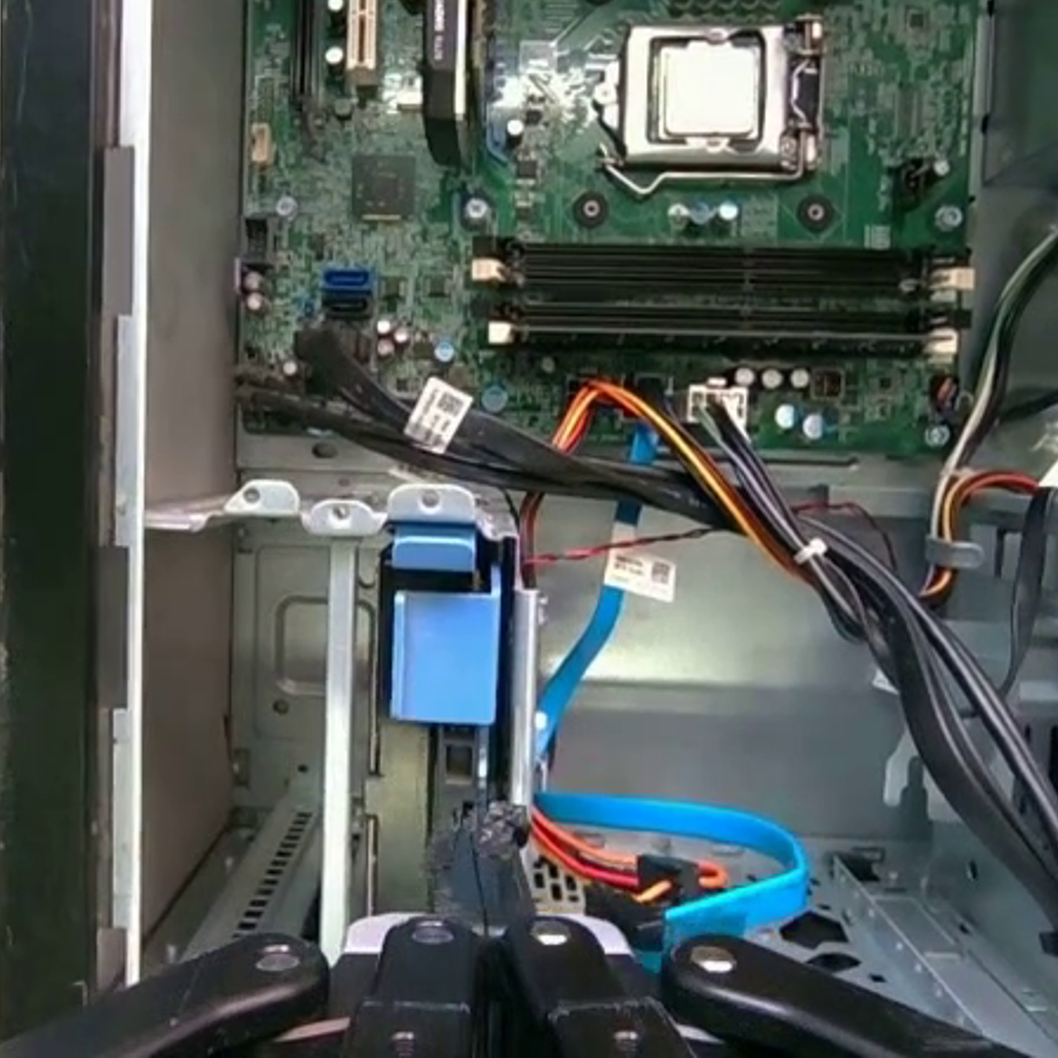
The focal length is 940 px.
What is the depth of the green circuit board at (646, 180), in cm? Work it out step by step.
Actual size ≈ 24.4 cm
Endpoints: (246, 165), (968, 193)
Size in pixels = √((968 − 246)² + (193 − 165)²) = 723 px
Depth = focal length × actual size / size in pixels = 940 × 24.4 / 723 = 31.7 cm
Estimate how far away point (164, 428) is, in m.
0.260
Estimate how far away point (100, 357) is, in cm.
17.7
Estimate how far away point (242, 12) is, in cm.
32.7
